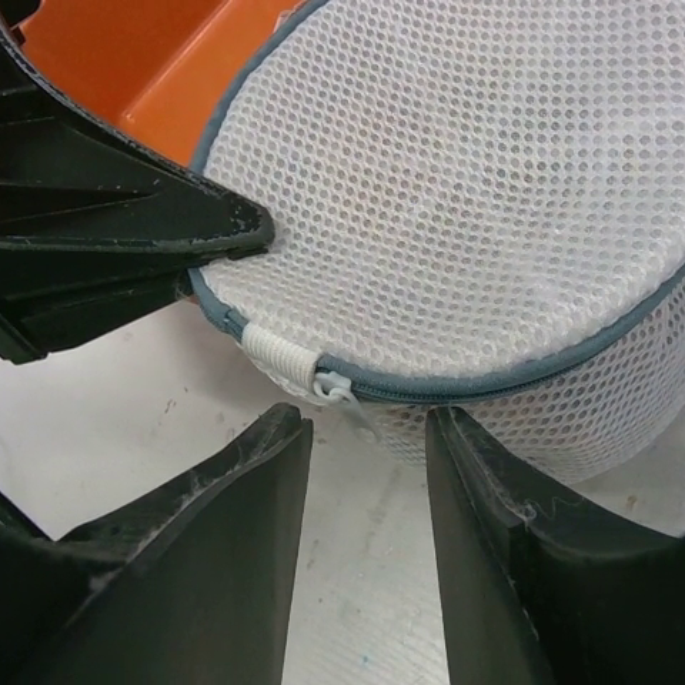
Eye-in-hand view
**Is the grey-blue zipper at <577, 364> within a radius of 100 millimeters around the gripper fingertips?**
Yes

